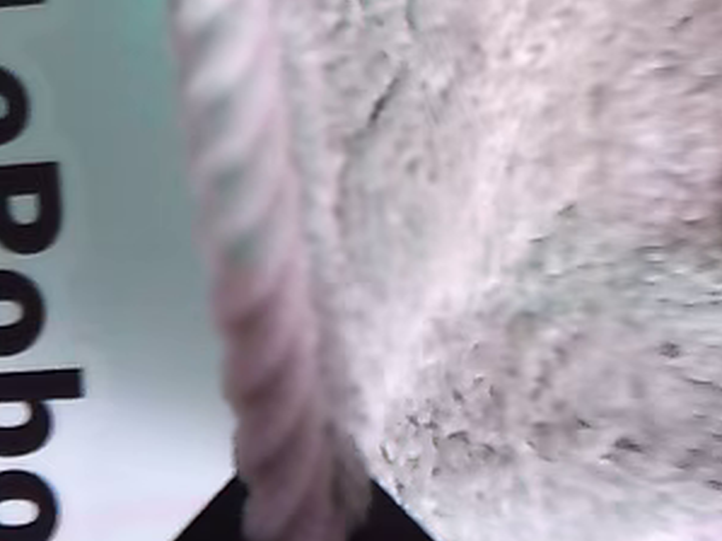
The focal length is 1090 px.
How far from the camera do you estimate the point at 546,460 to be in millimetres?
160

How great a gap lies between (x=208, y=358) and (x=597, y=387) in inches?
2.54

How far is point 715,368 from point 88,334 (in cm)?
10.1

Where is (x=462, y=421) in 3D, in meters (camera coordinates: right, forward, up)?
(0.014, 0.158, -0.022)

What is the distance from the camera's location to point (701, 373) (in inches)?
6.43

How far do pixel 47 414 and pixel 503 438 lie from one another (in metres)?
0.079

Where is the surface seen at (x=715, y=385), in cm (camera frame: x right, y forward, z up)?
(5.1, 16.3, -1.7)

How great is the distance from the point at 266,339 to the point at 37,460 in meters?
0.098

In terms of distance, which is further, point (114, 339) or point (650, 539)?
point (114, 339)

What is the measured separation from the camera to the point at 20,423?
0.612ft

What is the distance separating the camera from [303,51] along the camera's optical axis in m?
0.147

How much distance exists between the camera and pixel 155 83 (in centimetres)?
18.2

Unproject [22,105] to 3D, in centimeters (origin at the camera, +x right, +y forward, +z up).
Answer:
(-5.8, 18.2, 2.8)

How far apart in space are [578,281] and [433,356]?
0.081 ft

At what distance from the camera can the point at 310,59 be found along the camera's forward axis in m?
0.147

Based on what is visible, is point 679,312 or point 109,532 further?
point 109,532

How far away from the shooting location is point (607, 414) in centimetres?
16.2

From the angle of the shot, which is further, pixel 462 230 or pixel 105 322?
pixel 105 322

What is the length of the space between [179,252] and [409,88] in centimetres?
5.4

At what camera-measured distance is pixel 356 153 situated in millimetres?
149

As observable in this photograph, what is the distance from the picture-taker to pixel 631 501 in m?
0.161
